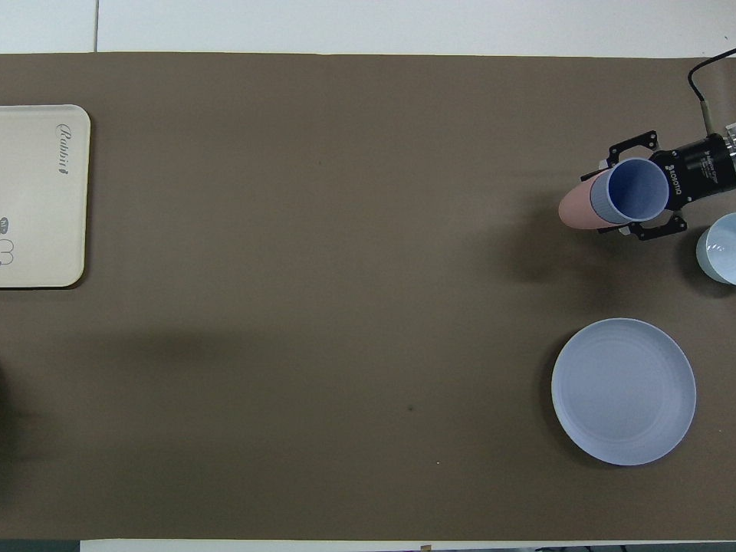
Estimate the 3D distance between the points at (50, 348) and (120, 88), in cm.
44.6
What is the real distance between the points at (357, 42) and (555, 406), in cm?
68.5
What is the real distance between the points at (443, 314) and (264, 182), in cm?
36.6
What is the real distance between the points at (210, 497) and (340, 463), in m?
0.209
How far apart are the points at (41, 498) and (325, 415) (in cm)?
45.7
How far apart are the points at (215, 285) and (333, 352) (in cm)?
22.0
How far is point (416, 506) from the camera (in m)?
0.815
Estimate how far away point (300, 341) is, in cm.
84.7
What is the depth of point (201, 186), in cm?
87.8
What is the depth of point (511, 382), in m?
0.842
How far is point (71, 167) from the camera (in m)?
0.876
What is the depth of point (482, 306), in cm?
85.1
